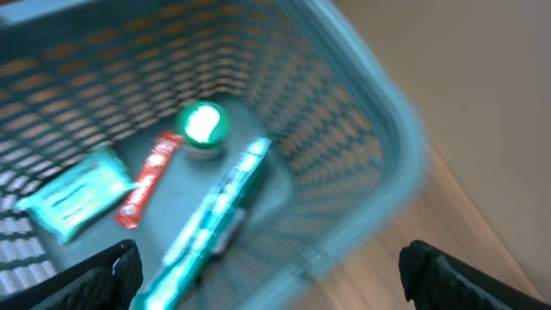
Moving the pale green packet at 79,195 which way, right or left, would make it less off-centre in the picture?
right

If the picture loses rows of pixels from its bottom, does the green-lidded jar outlast the pale green packet at 79,195?
yes

After swapping the positions of the green-lidded jar and the pale green packet at 79,195 in an editor, which side of the pale green packet at 79,195 is the green-lidded jar on, right or left?
left

Suppose the gripper picks items starting from the bottom of the frame and working up. Which of the pale green packet at 79,195 or the green-lidded jar does it pick second?
the green-lidded jar

If I widen the canvas only on the side opposite where the green-lidded jar lies relative to the gripper, do I extend the right or left edge?
right

